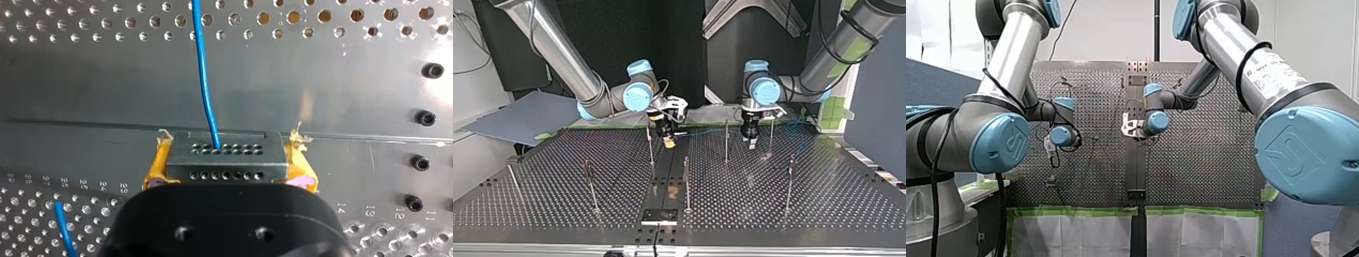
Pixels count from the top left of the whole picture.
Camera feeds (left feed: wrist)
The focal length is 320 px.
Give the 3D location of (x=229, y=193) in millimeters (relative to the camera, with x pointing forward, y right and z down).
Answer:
(84, 1, 16)

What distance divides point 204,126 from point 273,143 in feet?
0.442

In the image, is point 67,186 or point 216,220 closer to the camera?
point 216,220

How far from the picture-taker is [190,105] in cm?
24.7

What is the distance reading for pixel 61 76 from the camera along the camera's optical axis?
0.876ft

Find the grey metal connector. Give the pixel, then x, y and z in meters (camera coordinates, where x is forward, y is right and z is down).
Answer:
(225, 158), at (0.111, 0.000, 0.009)

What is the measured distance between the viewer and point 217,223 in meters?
0.075

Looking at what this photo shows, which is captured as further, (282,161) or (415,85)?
(415,85)

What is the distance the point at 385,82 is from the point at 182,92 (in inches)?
5.64

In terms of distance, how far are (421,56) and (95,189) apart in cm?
27.3

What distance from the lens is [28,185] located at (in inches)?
11.97

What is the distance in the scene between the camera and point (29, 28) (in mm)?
263

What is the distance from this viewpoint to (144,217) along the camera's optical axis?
77 millimetres

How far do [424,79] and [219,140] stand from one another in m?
0.160

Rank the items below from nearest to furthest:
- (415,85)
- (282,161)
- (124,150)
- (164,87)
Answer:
(282,161) → (415,85) → (164,87) → (124,150)

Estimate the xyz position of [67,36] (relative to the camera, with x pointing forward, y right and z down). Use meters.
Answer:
(0.257, -0.127, -0.077)

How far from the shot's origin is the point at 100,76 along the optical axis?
259mm

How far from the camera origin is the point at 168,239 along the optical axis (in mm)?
71
